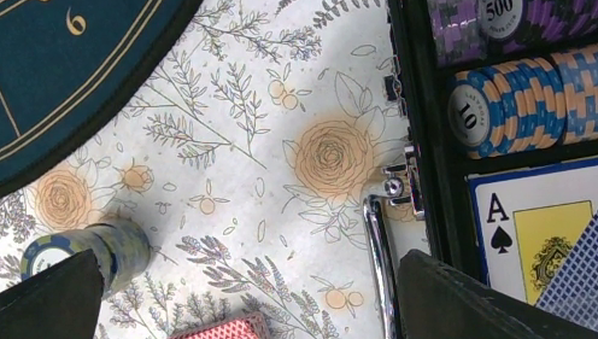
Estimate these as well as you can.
Prompt: Kindly provide the distance between the blue-backed card at (597, 264) and the ace at (517, 228). Reply in plain English.
Response: Roughly 3.6 centimeters.

Prompt: Say the depth of point (484, 200). Reply in plain English.
Response: Roughly 24.3 centimeters.

Prompt: which one closer to camera, point (268, 71) or the blue-backed card at (597, 264)? Reply in plain English.
Response: The blue-backed card at (597, 264) is the nearer one.

Prompt: Which is farther away in this picture, the ace at (517, 228) or point (169, 197)? Reply in plain English.
Response: Point (169, 197) is the farther one.

Prompt: What is the distance between the camera and point (86, 23)? Reply in plain English.
Response: I'd say 30.0 centimeters.

